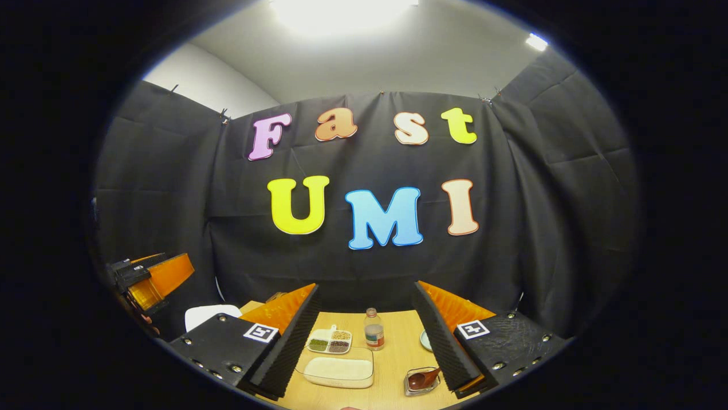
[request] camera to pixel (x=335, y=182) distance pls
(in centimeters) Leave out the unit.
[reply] 90
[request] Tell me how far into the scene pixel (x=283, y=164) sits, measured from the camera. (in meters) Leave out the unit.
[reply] 0.91
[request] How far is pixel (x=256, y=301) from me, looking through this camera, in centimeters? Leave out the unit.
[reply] 79
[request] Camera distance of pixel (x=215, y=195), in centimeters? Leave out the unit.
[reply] 77
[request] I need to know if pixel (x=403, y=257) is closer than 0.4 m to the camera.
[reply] no
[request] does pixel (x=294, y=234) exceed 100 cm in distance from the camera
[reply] no
